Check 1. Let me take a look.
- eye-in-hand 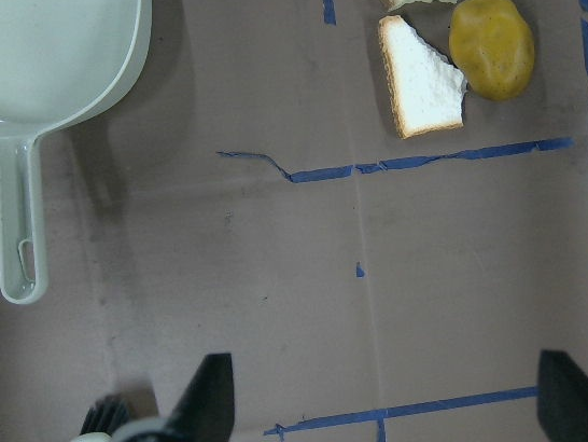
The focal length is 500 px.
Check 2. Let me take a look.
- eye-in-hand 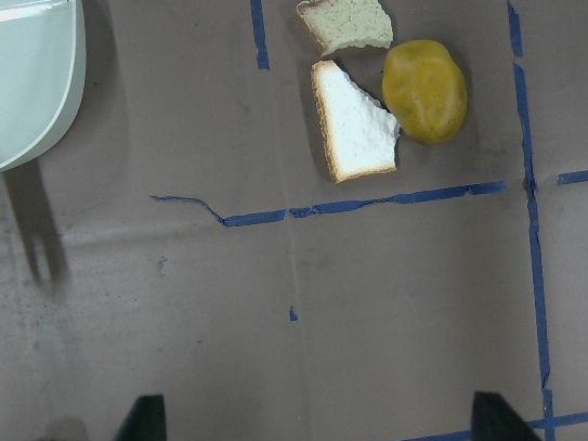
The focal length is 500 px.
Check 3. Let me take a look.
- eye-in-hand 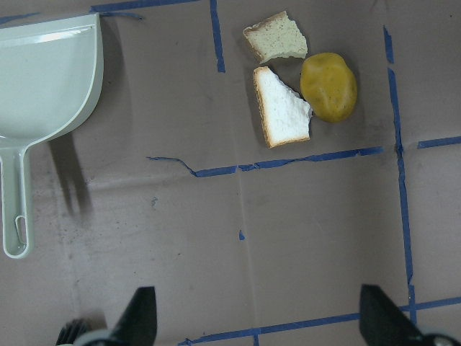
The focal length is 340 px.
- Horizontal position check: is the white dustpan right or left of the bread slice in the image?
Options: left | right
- left
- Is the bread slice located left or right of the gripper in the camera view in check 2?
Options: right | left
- right
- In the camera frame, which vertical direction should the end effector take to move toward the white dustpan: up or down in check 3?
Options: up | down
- up
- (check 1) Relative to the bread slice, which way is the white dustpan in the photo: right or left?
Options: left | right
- left
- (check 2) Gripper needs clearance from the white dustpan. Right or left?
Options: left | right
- right
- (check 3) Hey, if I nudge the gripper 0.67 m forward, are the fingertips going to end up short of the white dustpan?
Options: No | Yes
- No
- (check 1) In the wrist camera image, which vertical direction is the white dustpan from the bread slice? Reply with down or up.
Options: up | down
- up
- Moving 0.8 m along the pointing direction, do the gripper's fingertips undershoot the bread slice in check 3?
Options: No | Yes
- No
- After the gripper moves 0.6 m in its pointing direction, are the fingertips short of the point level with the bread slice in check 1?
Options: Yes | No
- No
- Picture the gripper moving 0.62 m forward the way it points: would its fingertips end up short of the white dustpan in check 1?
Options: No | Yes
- No
